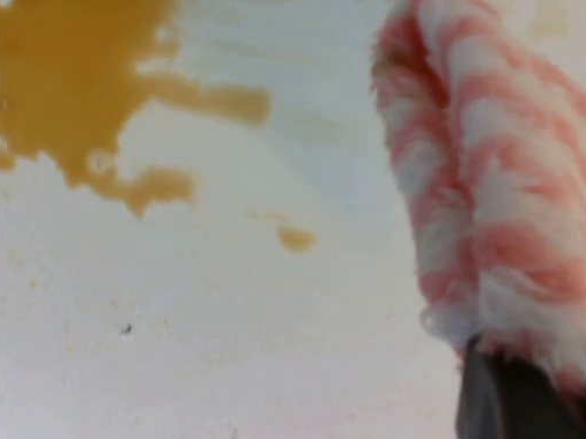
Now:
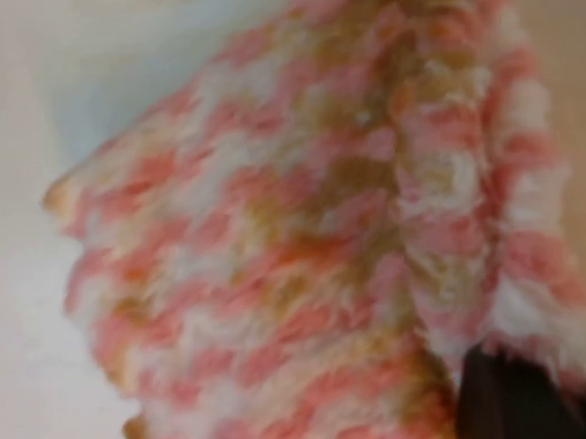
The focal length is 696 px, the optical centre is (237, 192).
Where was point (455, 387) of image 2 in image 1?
moved
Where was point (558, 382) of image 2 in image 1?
on the gripper
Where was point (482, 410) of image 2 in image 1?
on the gripper
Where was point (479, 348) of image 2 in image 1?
on the gripper
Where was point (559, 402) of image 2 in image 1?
on the gripper
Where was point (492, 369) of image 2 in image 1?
on the gripper
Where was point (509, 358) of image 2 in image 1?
on the gripper
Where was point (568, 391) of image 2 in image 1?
on the gripper
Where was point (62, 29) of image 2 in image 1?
out of view
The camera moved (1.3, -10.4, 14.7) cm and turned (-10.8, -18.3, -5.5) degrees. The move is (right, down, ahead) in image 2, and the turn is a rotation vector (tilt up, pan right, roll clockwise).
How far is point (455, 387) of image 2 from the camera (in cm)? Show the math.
In image 1: it moved, so can't triangulate
Depth by eye ≈ 12.3 cm
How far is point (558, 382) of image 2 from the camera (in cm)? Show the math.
In image 1: it moves with the camera, so can't triangulate
Depth by eye ≈ 9.8 cm
